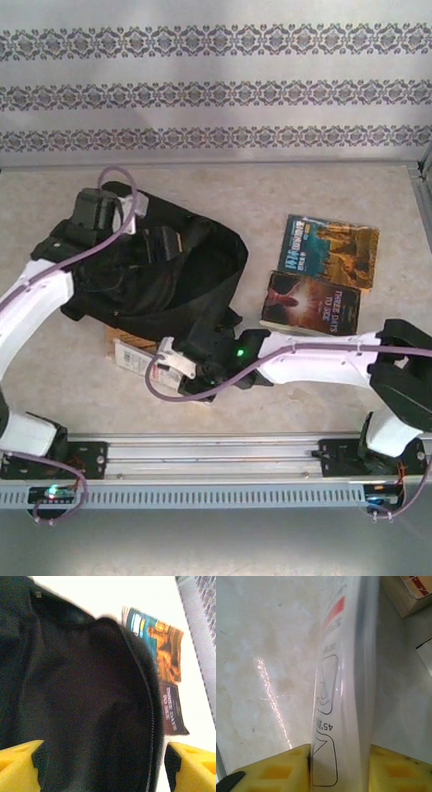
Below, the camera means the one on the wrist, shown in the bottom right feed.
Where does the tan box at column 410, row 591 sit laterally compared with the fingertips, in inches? Around 1.8 inches right.
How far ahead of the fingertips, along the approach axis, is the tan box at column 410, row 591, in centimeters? Around 5.9 centimeters forward.
